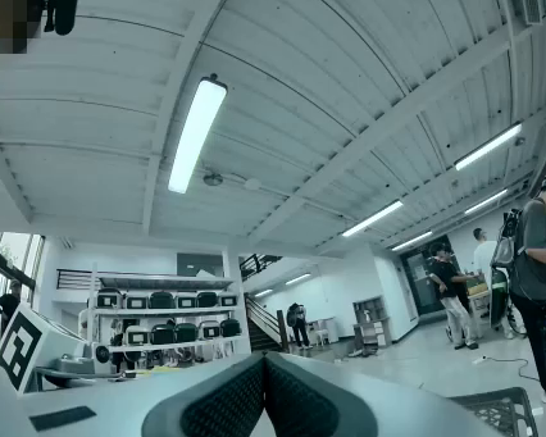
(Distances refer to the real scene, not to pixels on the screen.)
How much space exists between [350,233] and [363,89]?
2.471 m

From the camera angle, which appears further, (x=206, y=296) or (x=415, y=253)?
(x=415, y=253)

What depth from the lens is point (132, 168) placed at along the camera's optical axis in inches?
80.96

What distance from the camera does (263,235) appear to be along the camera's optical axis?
11.811ft

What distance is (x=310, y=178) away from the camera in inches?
109.22

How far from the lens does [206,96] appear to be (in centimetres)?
127.6

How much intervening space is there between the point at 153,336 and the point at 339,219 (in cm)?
383.1

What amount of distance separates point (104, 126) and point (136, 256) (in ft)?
21.210

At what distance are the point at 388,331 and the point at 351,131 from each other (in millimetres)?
4568

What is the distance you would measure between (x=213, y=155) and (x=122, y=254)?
21.547 ft

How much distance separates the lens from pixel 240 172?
2546mm

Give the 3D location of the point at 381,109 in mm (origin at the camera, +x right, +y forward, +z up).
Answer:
(1198, 1956, 1258)

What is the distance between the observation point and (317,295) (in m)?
5.146

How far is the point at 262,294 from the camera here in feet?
19.447

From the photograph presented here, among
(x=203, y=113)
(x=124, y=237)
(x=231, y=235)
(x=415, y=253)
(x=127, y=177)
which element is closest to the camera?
(x=203, y=113)

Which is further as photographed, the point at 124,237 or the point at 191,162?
the point at 124,237

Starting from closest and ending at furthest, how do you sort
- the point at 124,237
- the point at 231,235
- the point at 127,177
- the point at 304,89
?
the point at 304,89 → the point at 127,177 → the point at 124,237 → the point at 231,235

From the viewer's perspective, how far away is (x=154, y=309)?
6.446ft

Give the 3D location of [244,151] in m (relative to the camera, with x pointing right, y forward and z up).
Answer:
(-0.333, 2.278, 0.795)

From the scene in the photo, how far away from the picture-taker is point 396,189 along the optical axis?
3309 millimetres

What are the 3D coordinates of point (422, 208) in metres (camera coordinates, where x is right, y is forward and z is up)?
(3.596, 4.112, 0.378)

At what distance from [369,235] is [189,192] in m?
4.482

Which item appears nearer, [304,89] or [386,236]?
[304,89]
